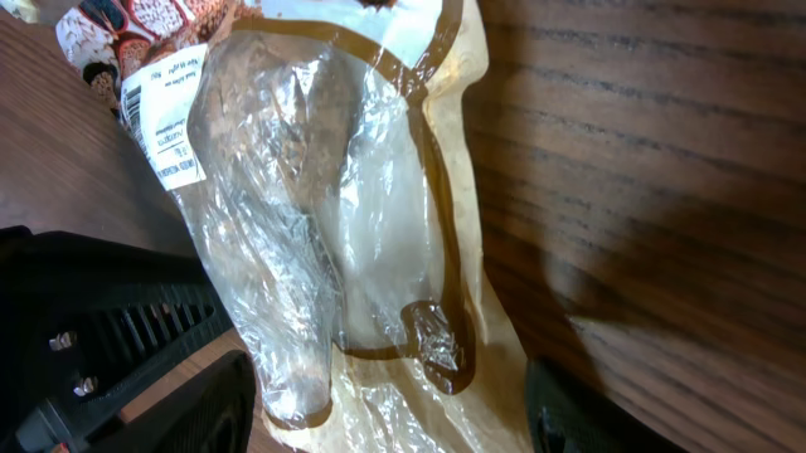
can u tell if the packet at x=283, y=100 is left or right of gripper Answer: left
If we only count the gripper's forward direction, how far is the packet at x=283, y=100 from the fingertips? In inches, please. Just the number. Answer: 0.9
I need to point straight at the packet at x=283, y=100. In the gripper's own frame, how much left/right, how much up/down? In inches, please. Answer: 1.0 left, 2.3 up
